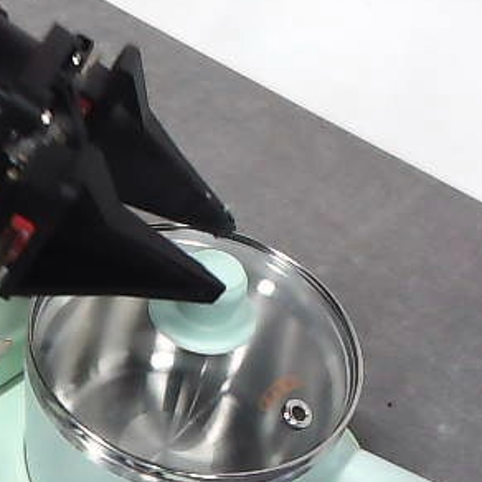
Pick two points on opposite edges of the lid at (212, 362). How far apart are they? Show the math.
Actual span ≈ 15.2 cm
Edges: (28, 337), (360, 383)
Span in the image = √((360 − 28)² + (383 − 337)²) = 335 px
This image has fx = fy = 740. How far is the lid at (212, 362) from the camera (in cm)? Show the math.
Distance = focal length × actual span ÷ span in the image = 740 × 15.2 ÷ 335 = 33.6 cm
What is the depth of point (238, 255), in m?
0.38
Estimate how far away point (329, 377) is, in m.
0.35
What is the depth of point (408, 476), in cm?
34.1
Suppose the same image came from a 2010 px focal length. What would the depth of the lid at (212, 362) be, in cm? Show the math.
Distance = focal length × actual span ÷ span in the image = 2010 × 15.2 ÷ 335 = 91.2 cm
